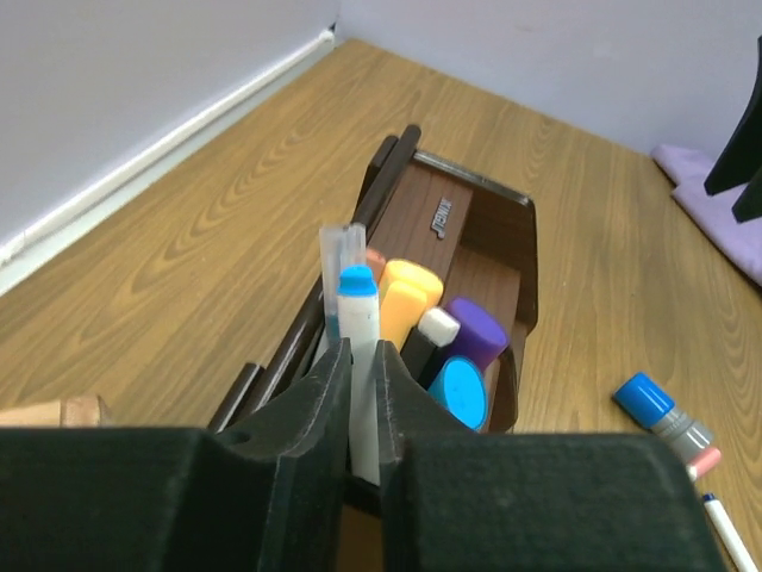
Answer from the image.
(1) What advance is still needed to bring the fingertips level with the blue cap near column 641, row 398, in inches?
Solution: 2.7 in
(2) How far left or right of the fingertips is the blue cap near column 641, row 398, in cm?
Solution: 18.7 cm to the right
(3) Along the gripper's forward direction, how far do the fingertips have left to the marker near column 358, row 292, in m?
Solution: 0.009 m
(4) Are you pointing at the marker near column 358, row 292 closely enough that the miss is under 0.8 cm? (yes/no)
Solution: no
